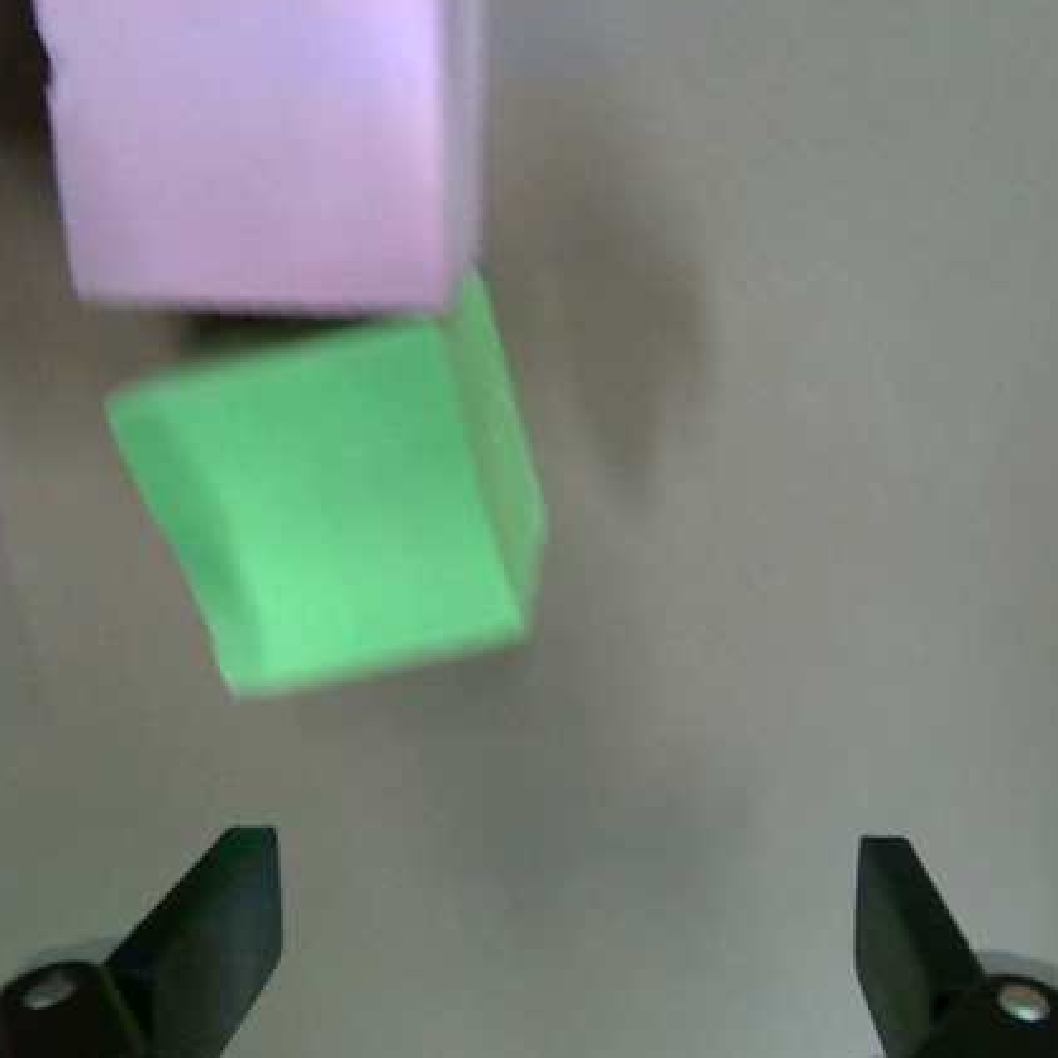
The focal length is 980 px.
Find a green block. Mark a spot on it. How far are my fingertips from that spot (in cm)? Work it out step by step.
Where the fingertips would meet: at (571, 885), depth ≈ 16.4 cm
Green block: at (340, 489), depth ≈ 17.1 cm
Ahead = object depth - fingertip depth = 17.1 - 16.4 = 0.7 cm
Right of the fingertips ≈ -4.1 cm
Down from the fingertips ≈ -6.7 cm
Straight-line distance = sqrt(ahead^2 + right^2 + down^2) = sqrt(0.7^2 + (-4.1)^2 + (-6.7)^2) = 7.9 cm
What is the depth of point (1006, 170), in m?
0.210
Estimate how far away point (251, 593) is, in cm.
17.9
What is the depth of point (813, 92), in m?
0.202
